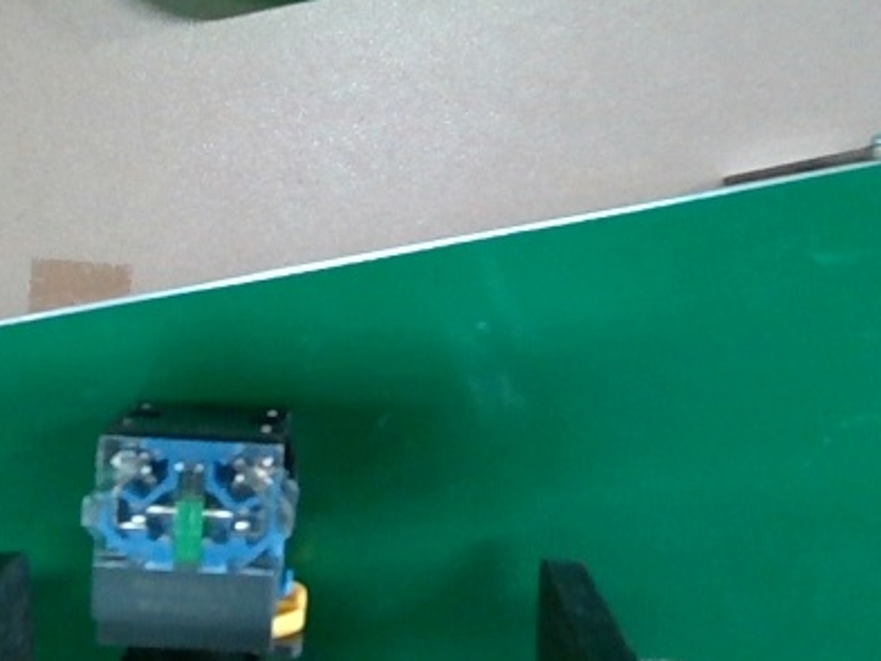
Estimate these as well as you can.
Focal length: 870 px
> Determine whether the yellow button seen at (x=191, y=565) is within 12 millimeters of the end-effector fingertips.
No
